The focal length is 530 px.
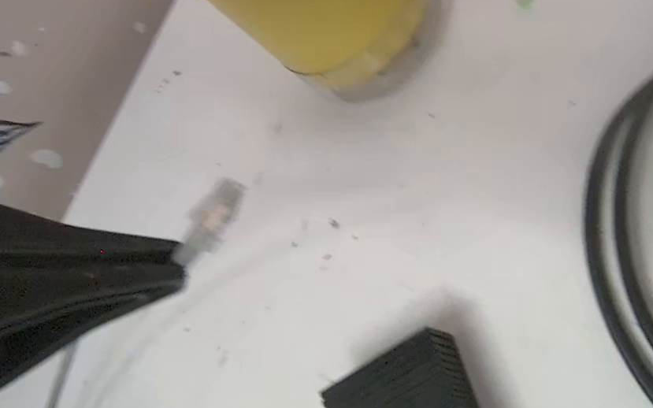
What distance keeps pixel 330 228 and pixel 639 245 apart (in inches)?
6.92

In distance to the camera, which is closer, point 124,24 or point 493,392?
point 493,392

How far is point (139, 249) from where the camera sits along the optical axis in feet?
0.580

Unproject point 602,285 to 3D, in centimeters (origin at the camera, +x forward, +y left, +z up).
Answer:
(21.7, -12.1, -3.3)

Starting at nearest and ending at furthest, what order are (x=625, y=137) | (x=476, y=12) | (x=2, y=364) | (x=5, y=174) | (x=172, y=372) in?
(x=2, y=364) < (x=625, y=137) < (x=476, y=12) < (x=172, y=372) < (x=5, y=174)

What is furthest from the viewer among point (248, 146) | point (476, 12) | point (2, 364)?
point (248, 146)

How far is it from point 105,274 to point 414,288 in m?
0.161

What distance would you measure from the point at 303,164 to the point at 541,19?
0.566 ft

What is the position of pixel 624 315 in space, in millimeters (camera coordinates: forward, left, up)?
(211, -128, -44)

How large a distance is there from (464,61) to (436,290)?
13.1 cm

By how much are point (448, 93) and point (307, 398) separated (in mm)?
184

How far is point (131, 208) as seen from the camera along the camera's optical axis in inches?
18.90

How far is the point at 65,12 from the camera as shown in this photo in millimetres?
565

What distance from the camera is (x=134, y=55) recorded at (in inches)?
24.33

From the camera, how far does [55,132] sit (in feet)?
1.932

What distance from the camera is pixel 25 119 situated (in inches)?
22.43

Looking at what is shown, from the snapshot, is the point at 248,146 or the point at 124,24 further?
the point at 124,24

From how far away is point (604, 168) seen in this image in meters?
0.234

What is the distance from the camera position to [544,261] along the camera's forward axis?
0.241 meters

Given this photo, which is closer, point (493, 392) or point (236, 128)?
point (493, 392)

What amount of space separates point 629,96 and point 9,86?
21.58 inches

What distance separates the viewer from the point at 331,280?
12.51 inches

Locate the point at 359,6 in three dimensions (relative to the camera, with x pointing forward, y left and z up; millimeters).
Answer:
(279, -19, 96)
